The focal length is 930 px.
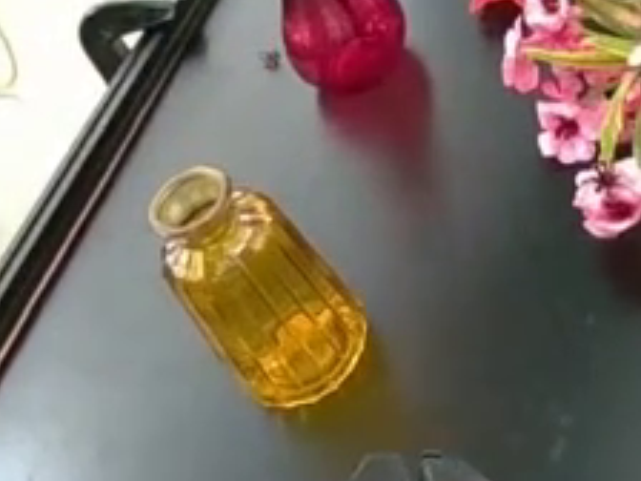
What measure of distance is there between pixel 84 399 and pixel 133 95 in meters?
0.223

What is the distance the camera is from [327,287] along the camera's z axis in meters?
0.394

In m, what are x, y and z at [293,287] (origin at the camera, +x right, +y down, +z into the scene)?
(-0.011, 0.020, 0.375)

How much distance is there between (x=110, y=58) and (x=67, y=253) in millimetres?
166

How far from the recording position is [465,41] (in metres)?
0.522

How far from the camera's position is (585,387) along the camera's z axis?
0.360 m

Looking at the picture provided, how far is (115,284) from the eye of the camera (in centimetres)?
52.1

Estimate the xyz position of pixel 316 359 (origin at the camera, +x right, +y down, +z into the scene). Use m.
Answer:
(-0.002, 0.051, 0.395)

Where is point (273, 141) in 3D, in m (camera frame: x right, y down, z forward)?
(-0.027, -0.055, 0.539)

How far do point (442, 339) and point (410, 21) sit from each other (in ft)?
0.742

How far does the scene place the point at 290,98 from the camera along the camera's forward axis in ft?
1.829

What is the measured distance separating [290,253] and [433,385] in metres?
0.084

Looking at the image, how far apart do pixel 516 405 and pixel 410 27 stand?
0.862 ft

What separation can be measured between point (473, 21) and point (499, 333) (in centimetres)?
21.1

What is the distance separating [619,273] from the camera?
0.387m

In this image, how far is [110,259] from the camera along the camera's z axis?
538 mm

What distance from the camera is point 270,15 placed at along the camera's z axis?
621 millimetres

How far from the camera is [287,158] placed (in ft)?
1.724
